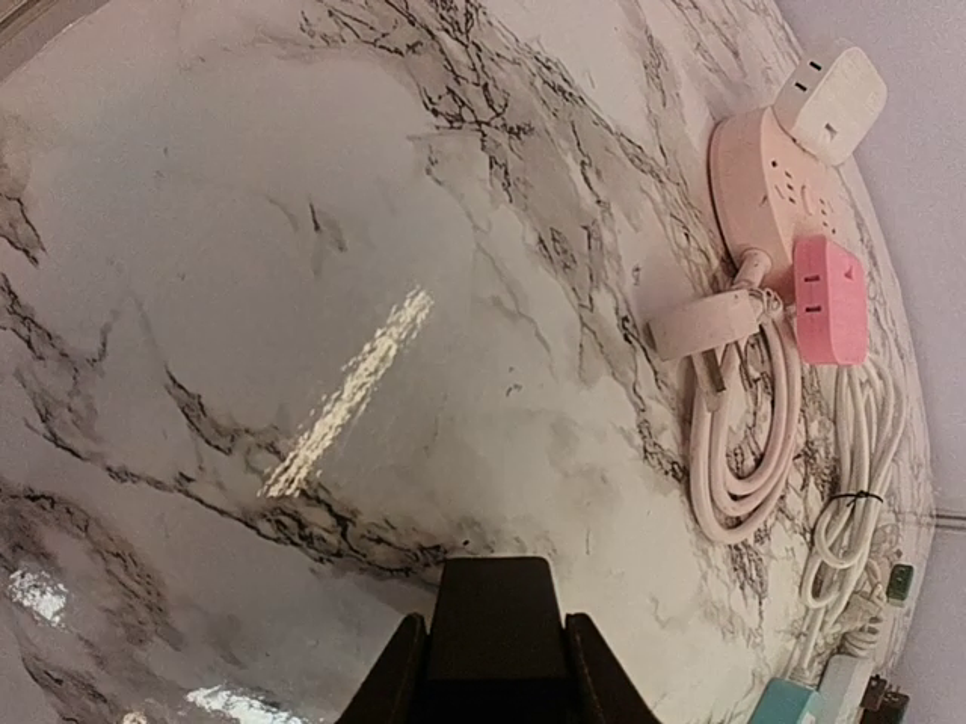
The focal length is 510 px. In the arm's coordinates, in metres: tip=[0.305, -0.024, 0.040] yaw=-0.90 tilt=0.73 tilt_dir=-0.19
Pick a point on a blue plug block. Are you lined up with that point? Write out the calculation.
Blue plug block: at (787, 702)
Where the gripper would land, going straight down: (417, 580)
Error right in the image ≈ 0.225 m
Error up in the image ≈ -0.148 m
Image right, in the arm's axes = (cos(yaw), sin(yaw)) = (cos(-0.90), sin(-0.90)) = (0.622, -0.783)
Image up, in the arm's axes = (-sin(yaw), cos(yaw)) = (0.783, 0.622)
Move = error right × image right + error up × image up = 0.225 × (0.622, -0.783) + (-0.148) × (0.783, 0.622) = (0.024, -0.268) m
Target = tip + move = (0.305, -0.024) + (0.024, -0.268) = (0.329, -0.292) m
Length of the move = √(0.024² + (-0.268)²) = 0.269 m
Lined up (within 0.02 m)? 0.269 ≥ 0.02, so no
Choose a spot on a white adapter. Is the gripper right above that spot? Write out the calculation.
White adapter: at (830, 101)
Where the gripper would land, going straight down: (417, 580)
Error right in the image ≈ 0.176 m
Error up in the image ≈ 0.177 m
Image right, in the arm's axes = (cos(yaw), sin(yaw)) = (cos(-0.90), sin(-0.90)) = (0.622, -0.783)
Image up, in the arm's axes = (-sin(yaw), cos(yaw)) = (0.783, 0.622)
Move = error right × image right + error up × image up = 0.176 × (0.622, -0.783) + 0.177 × (0.783, 0.622) = (0.248, -0.028) m
Target = tip + move = (0.305, -0.024) + (0.248, -0.028) = (0.553, -0.052) m
Length of the move = √(0.248² + (-0.028)²) = 0.250 m
Lined up (within 0.02 m)? 0.250 ≥ 0.02, so no
